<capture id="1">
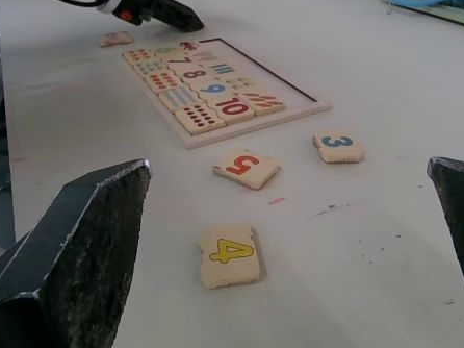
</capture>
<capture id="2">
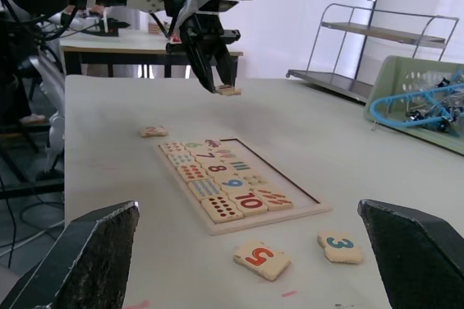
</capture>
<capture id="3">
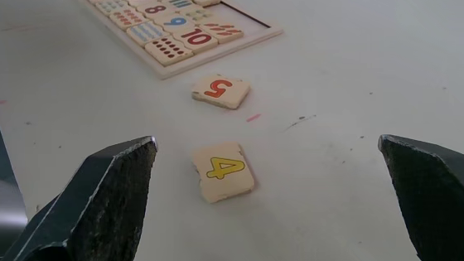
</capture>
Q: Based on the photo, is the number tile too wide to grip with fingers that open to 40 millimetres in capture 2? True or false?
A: false
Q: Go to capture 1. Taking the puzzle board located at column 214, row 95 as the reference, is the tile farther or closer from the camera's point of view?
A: closer
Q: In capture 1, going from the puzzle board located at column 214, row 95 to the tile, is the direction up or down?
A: down
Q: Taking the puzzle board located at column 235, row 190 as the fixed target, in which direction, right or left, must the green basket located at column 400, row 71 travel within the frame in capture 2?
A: left
